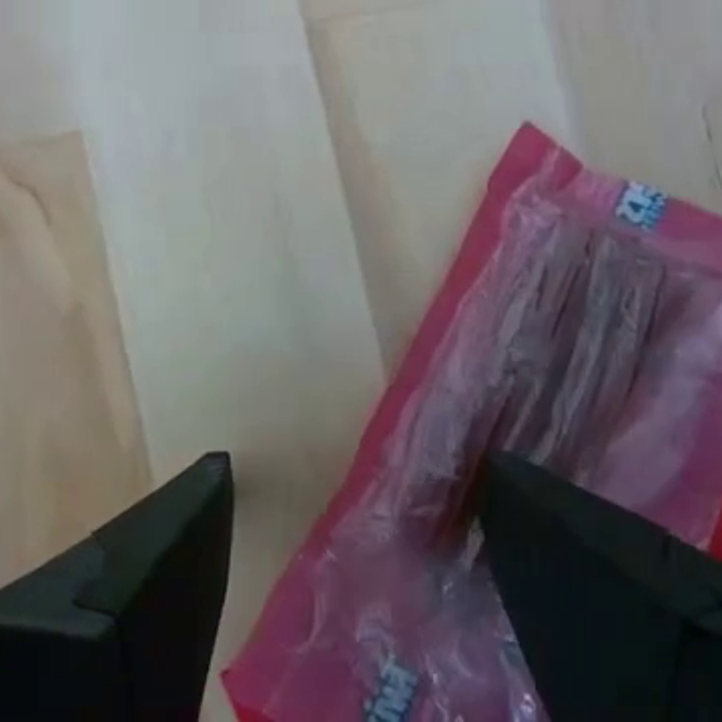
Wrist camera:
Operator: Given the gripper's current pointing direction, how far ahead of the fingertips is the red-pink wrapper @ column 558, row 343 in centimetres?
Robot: About 1.3 centimeters
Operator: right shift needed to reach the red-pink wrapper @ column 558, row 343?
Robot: Yes
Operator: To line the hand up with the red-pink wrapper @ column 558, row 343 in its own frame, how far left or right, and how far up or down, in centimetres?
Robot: Right 3.5 centimeters / up 2.0 centimeters
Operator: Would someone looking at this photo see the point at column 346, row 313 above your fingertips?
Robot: Yes
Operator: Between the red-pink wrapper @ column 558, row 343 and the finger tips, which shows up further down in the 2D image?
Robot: The finger tips
